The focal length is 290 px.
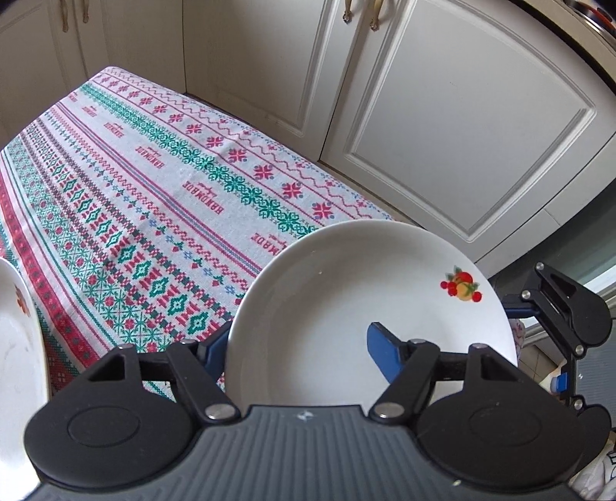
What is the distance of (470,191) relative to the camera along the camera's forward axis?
63.7 centimetres

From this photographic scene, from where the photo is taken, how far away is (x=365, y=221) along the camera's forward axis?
6.34 inches

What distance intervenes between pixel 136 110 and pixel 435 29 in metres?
0.56

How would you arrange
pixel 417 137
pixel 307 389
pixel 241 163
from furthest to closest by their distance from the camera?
pixel 417 137 → pixel 241 163 → pixel 307 389

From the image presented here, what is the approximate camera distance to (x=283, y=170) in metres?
0.22

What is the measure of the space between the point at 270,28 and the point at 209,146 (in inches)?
24.40

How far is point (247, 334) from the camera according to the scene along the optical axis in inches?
5.28

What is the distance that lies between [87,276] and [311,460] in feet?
0.62

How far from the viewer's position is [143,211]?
185mm

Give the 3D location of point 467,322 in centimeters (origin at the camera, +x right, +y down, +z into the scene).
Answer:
(10.6, 4.1, 16.3)

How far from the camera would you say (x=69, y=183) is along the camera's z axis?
18.4cm

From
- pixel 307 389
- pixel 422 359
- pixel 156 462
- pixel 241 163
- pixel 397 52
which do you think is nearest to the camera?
pixel 156 462

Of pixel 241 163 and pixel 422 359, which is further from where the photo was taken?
pixel 241 163

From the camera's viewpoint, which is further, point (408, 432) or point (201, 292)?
point (201, 292)

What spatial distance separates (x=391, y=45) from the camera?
1.554 feet

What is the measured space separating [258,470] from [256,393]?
0.306ft

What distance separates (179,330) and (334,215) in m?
0.13

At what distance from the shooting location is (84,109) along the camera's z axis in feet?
0.74

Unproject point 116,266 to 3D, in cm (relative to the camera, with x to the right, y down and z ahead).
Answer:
(-12.8, 0.5, 16.4)

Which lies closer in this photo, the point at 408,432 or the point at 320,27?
the point at 408,432

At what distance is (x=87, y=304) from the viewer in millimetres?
149

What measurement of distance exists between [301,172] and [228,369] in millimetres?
162

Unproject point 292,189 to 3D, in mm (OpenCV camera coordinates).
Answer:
(-10, -54, 216)
